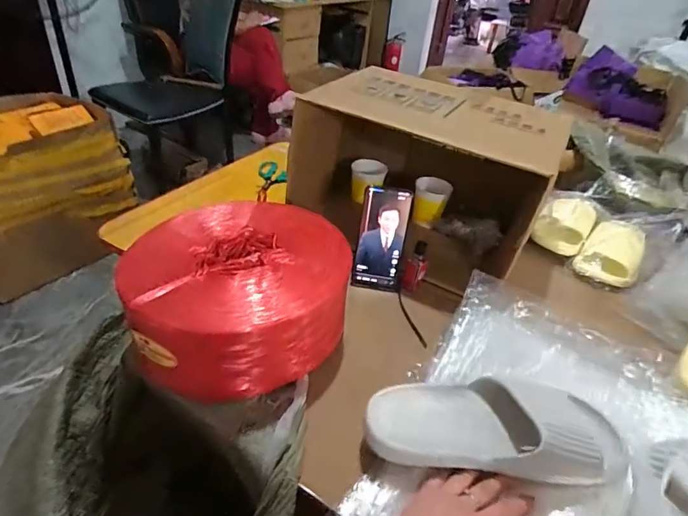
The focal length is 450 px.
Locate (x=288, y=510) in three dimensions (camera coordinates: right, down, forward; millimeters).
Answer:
(-58, 264, 466)

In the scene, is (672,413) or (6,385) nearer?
(672,413)

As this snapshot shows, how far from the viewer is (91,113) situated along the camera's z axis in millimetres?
1640

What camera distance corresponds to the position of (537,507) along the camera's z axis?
455 millimetres

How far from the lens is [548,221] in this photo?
858mm

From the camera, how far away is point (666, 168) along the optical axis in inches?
51.25

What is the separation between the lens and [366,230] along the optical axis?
722mm

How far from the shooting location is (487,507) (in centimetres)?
43.9

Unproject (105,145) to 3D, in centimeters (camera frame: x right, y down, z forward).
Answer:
(-83.4, -39.6, 154.6)

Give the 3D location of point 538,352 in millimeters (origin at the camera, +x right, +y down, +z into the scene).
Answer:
(258, 125, 598)

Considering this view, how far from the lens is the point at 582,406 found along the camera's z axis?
20.49 inches

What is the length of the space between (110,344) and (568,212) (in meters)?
0.87

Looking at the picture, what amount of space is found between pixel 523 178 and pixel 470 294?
0.34 m

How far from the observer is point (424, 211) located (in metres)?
0.88

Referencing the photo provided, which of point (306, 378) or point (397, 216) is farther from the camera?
point (397, 216)

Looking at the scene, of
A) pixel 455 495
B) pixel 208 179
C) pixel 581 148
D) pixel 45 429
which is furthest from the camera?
pixel 581 148

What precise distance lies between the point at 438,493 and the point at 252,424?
0.22 meters

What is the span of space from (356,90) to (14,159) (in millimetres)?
1111

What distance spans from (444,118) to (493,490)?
52.3 cm

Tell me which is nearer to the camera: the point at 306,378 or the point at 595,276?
the point at 306,378

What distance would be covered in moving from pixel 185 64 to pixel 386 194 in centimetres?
195.5

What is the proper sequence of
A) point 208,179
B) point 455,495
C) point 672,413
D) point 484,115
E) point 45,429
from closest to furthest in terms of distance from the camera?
point 455,495, point 672,413, point 45,429, point 484,115, point 208,179

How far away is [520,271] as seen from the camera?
812 mm
